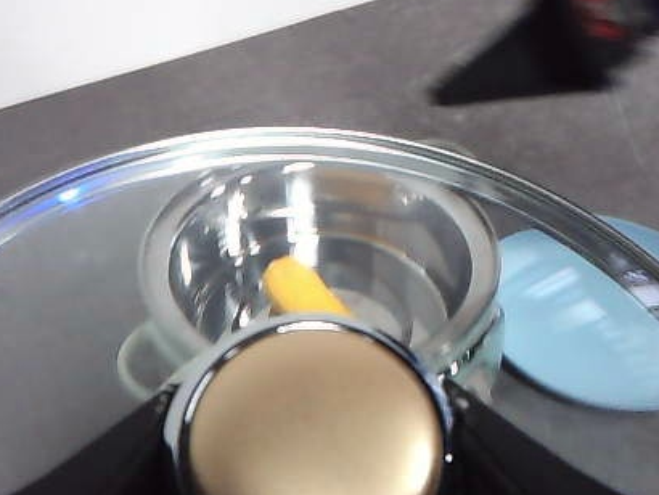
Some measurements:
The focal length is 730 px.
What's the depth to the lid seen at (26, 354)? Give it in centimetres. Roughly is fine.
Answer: About 58 centimetres.
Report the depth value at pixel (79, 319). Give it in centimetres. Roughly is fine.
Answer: About 60 centimetres.
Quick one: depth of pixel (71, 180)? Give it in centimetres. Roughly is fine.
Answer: About 20 centimetres.
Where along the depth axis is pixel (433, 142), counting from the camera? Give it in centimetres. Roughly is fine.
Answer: About 77 centimetres.
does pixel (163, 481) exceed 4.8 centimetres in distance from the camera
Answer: Yep.
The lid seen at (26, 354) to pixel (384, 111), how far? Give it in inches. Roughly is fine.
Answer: About 18 inches.
